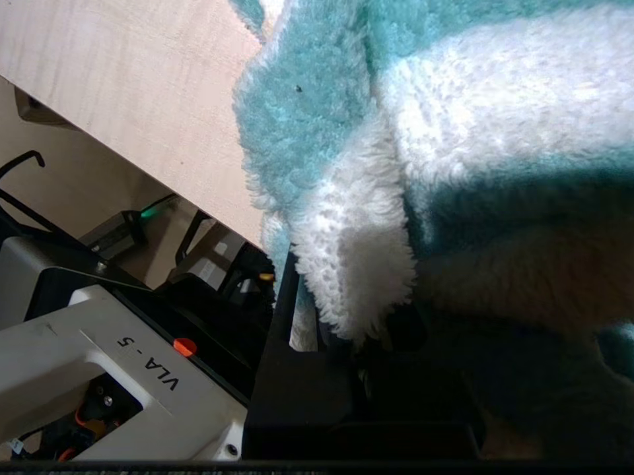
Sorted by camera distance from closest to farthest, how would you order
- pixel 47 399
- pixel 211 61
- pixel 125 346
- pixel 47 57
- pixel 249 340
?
pixel 211 61 < pixel 47 57 < pixel 47 399 < pixel 125 346 < pixel 249 340

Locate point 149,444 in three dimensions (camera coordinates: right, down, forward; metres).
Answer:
(-0.108, 0.134, 0.268)

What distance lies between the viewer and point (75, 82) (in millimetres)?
238

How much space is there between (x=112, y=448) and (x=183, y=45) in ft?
0.78

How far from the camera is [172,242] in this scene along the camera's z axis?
1283mm

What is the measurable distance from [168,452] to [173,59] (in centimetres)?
23.8

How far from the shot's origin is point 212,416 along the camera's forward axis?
31.3 centimetres

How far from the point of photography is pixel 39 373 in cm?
27.2

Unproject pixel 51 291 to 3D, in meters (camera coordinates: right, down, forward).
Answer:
(-0.241, 0.049, 0.375)

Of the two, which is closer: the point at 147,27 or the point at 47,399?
the point at 147,27

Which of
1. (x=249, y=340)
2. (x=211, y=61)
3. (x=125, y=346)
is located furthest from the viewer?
(x=249, y=340)

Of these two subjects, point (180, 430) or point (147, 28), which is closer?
point (147, 28)

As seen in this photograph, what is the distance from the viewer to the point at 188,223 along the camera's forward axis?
1241 millimetres

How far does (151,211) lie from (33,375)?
1.07m

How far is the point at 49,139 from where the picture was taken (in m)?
1.34

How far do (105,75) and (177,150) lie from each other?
6.3cm

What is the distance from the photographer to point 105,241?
131.3 centimetres

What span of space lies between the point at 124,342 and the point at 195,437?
0.322 ft

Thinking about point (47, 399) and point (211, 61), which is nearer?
point (211, 61)

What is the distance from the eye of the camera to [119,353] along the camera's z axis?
319 mm

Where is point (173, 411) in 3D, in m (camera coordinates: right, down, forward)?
(-0.103, 0.125, 0.299)

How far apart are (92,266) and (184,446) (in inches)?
8.01

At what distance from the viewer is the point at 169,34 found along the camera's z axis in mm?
215
